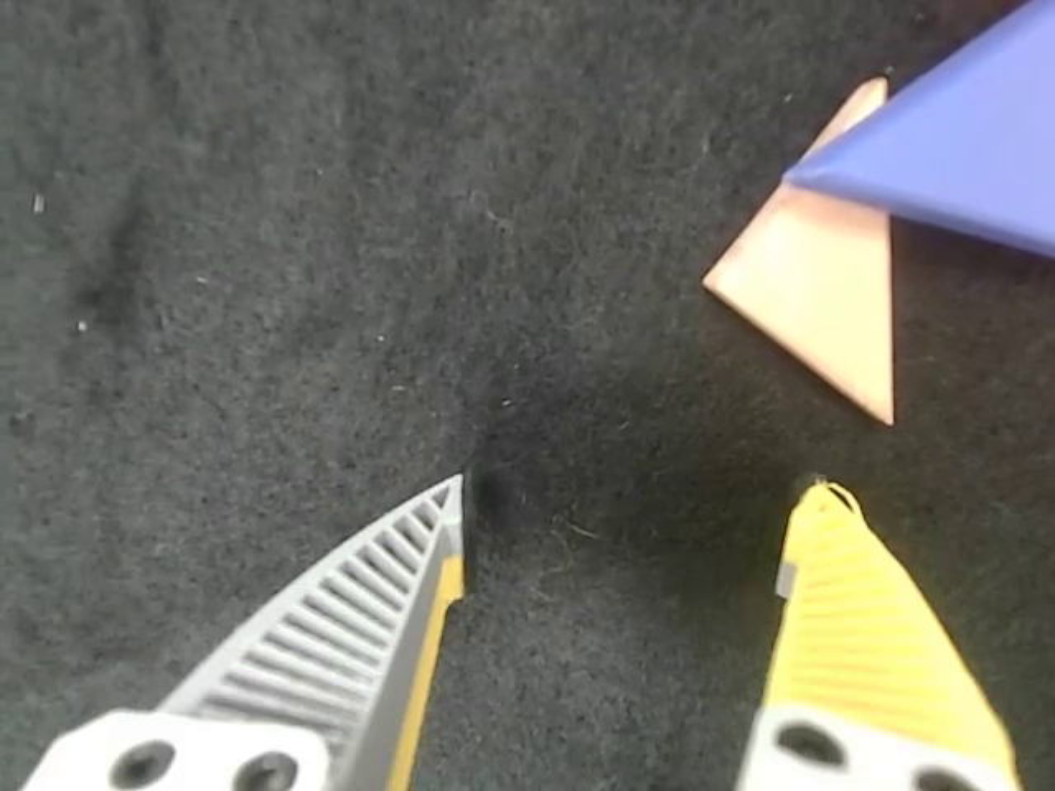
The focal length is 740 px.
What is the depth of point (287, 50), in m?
0.109
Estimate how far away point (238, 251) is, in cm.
11.8
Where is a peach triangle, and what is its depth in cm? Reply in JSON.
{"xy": [816, 289], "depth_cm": 11.2}
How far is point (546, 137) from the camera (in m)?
0.112
